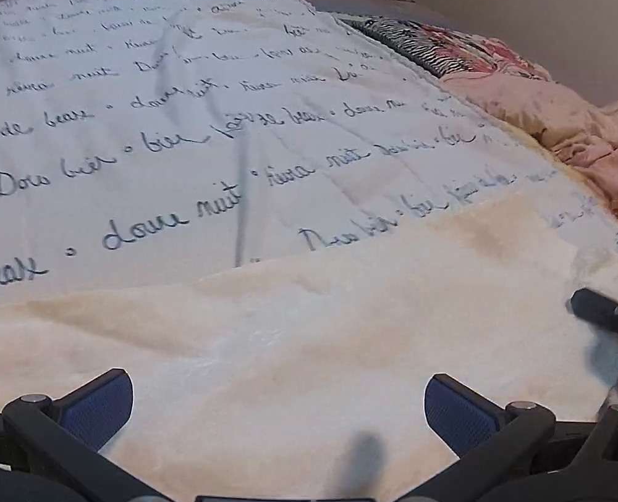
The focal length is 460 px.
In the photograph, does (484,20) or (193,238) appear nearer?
(193,238)

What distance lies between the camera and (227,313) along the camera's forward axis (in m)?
0.205

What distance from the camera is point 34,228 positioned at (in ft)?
0.692

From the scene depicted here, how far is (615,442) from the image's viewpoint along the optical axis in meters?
0.074

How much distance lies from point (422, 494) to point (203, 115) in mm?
319

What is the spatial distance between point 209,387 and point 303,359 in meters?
0.048

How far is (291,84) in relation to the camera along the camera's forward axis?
42.4 centimetres

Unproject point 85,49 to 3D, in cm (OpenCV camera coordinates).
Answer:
(-21.4, -19.8, 38.1)

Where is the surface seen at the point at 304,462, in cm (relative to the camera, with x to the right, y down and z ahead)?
(-0.1, 7.8, 15.8)

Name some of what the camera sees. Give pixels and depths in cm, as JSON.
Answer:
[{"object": "white bedspread", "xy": [105, 112], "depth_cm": 30.4}]

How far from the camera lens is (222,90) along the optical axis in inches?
14.64

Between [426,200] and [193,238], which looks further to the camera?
[426,200]

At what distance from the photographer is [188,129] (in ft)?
1.027

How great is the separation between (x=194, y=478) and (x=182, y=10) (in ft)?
1.755

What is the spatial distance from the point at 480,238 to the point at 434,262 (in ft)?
0.211

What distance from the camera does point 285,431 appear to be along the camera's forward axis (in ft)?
0.538

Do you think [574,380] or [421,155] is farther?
[421,155]

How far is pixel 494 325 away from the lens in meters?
0.262
